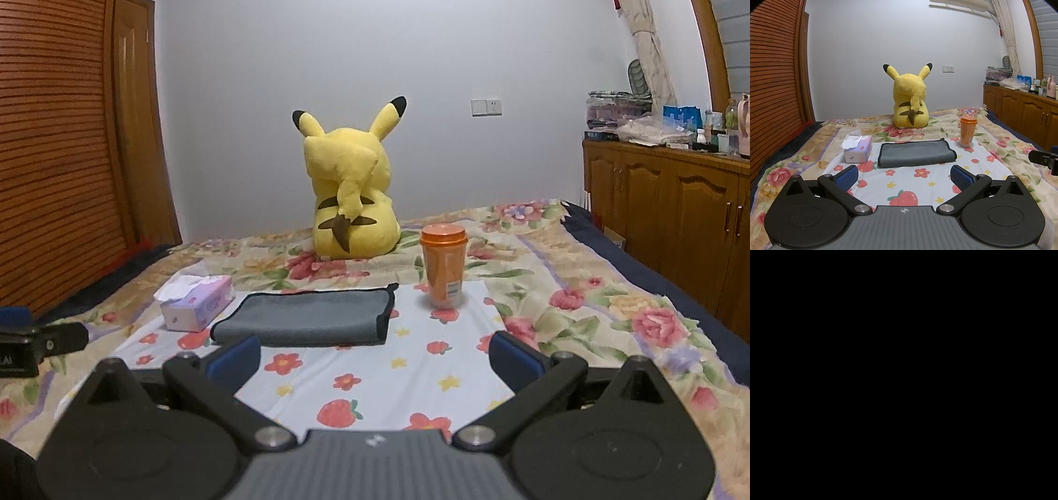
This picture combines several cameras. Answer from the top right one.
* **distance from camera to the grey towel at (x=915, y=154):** 22.0 in
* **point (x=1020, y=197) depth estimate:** 2.1 in
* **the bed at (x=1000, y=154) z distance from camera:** 22.0 in
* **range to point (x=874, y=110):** 74.2 in
